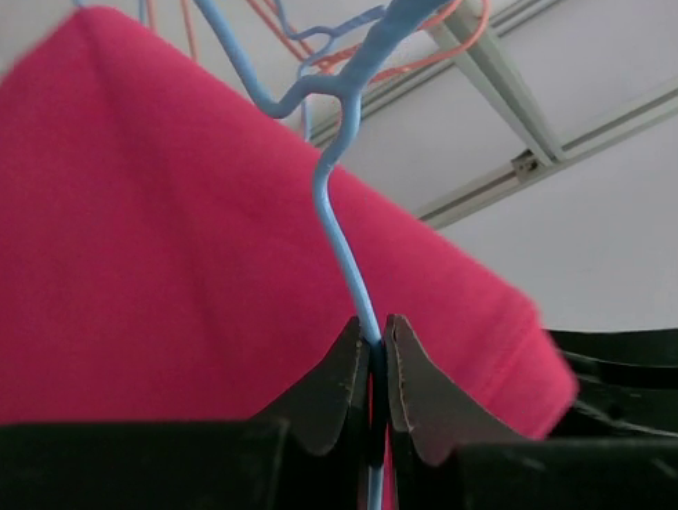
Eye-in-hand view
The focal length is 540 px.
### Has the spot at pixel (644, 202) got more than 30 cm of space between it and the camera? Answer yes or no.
Yes

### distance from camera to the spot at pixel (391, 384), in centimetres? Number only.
9.8

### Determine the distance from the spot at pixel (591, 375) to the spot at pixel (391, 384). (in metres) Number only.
0.153

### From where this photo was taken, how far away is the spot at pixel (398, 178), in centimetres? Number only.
100.2

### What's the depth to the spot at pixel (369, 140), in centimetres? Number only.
103.7

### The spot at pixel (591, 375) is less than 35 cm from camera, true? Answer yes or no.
Yes

